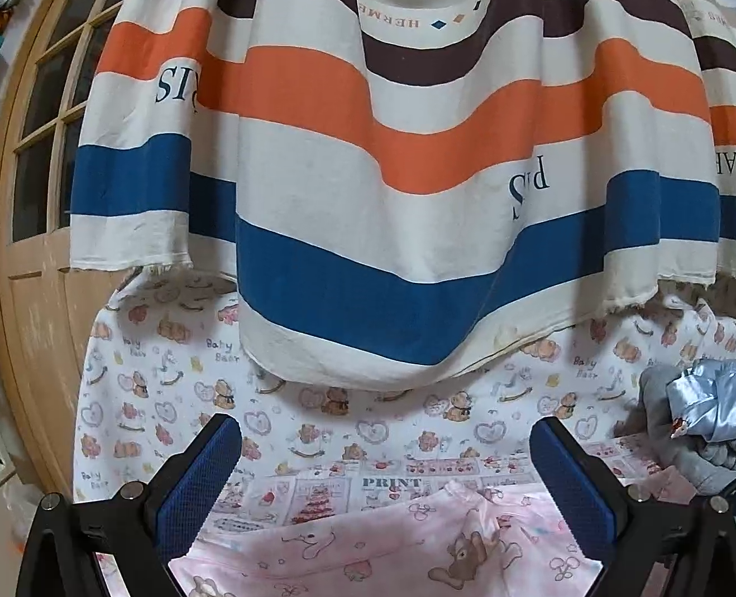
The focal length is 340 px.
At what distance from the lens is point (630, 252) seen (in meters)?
0.214

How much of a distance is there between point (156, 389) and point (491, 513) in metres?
0.383

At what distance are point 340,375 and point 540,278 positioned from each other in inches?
8.13

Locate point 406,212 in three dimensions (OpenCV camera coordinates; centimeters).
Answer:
(2.9, -6.7, 26.1)

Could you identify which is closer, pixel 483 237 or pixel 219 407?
pixel 483 237

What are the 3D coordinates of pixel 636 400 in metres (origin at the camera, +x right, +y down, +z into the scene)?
(0.333, 0.123, 0.316)

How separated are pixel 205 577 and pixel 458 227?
1.041ft

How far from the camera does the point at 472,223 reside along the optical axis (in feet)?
0.767

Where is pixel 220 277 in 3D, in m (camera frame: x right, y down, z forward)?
(-0.165, -0.025, 0.359)

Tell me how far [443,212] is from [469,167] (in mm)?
41

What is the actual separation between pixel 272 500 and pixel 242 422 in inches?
4.46

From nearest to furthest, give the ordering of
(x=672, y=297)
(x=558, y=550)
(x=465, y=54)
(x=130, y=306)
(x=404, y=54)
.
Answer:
(x=558, y=550), (x=465, y=54), (x=404, y=54), (x=130, y=306), (x=672, y=297)

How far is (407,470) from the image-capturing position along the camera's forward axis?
11.54 inches

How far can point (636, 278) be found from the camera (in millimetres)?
214

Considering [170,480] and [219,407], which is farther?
[219,407]

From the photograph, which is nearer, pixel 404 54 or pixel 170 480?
pixel 170 480

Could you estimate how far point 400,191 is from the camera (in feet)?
0.864

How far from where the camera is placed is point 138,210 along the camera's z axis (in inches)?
9.08

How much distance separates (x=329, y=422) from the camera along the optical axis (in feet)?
1.122

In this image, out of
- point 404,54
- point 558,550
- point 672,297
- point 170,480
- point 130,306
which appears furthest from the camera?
point 672,297

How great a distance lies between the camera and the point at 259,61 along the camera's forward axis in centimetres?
21.4

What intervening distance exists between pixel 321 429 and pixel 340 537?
141mm

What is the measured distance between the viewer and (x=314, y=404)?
13.40 inches
